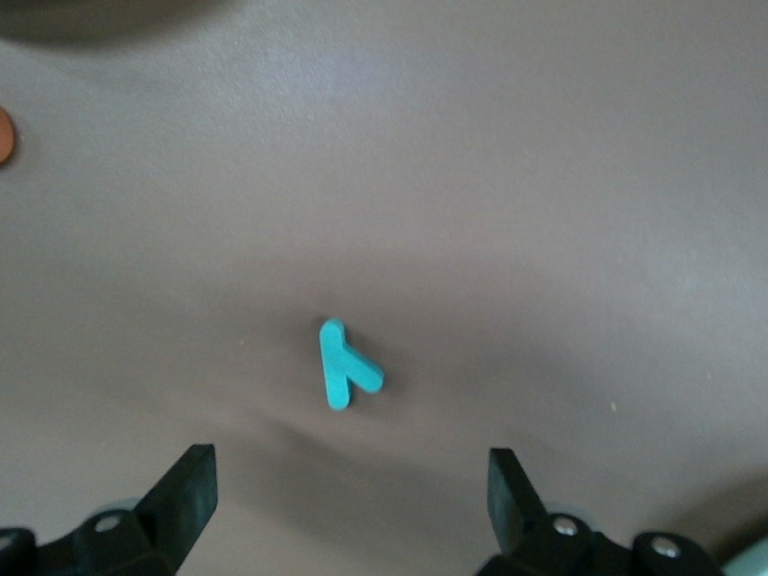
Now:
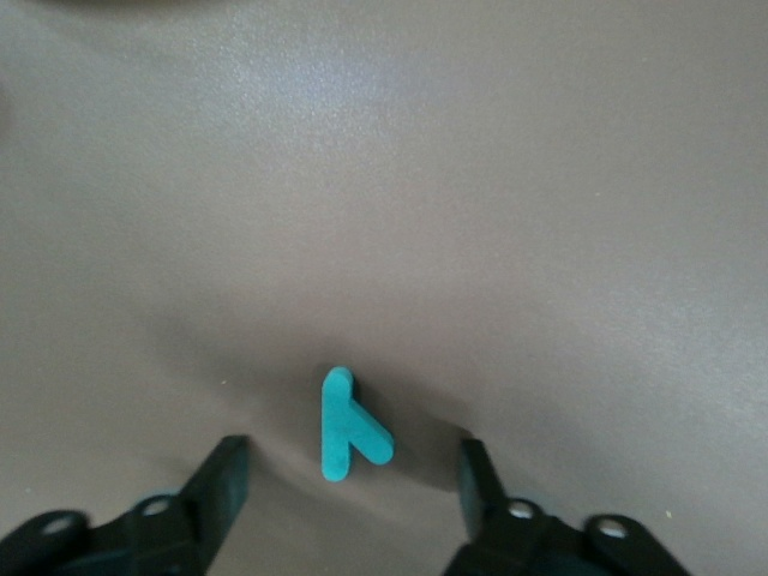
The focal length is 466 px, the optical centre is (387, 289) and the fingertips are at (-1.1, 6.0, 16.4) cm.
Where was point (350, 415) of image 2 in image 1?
[344, 355]
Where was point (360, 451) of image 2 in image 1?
[356, 383]
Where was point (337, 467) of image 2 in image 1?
[340, 397]
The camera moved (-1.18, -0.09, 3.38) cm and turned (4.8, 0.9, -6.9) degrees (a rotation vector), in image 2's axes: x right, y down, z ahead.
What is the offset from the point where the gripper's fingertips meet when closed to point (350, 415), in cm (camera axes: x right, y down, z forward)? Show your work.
Match in image 1: (344, 355)
Lens distortion: small
Corrected for the turn = (344, 355) rotated by (-4.8, -0.9, 6.9) degrees = (326, 389)
Disparity in y = 389 − 415 = -26 px
Pixels from centre = 389 − 289 = 100 px
Depth = (focal length × move down − pixels from centre × move ahead) / disparity = (466 × (-0.09) − 100 × 3.38) / (-26) = (-41.94 − 338) / (-26) = -379.94 / (-26) = 14.6 cm
Right of the camera = (x − centre x) × depth / focal length = (350 − 387) × 14.6 / 466 = -1.2 cm
Down from the camera = (y − centre y) × depth / focal length = (415 − 289) × 14.6 / 466 = 3.9 cm
Offset = (right, down, depth) − fingertips = (-1.2, 3.9, 14.6) − (-1.1, 6.0, 16.4) = (-0.1, -2.1, -1.8) cm
If I closed now, would that point be between the fingertips? no
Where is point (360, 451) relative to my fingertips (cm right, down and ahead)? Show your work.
Match in image 1: (356, 383)
Lens distortion: small
Corrected for the turn = (356, 383) rotated by (-4.8, -0.9, 6.9) degrees = (334, 419)
Disparity in y = 419 − 451 = -32 px
Pixels from centre = 419 − 289 = 130 px
Depth = (focal length × move down − pixels from centre × move ahead) / disparity = (466 × (-0.09) − 130 × 3.38) / (-32) = (-41.94 − 439.4) / (-32) = -481.34 / (-32) = 15.0 cm
Right of the camera = (x − centre x) × depth / focal length = (360 − 387) × 15.0 / 466 = -0.9 cm
Down from the camera = (y − centre y) × depth / focal length = (451 − 289) × 15.0 / 466 = 5.2 cm
Offset = (right, down, depth) − fingertips = (-0.9, 5.2, 15.0) − (-1.1, 6.0, 16.4) = (0.2, -0.8, -1.4) cm
If I closed now, would that point be between the fingertips? yes
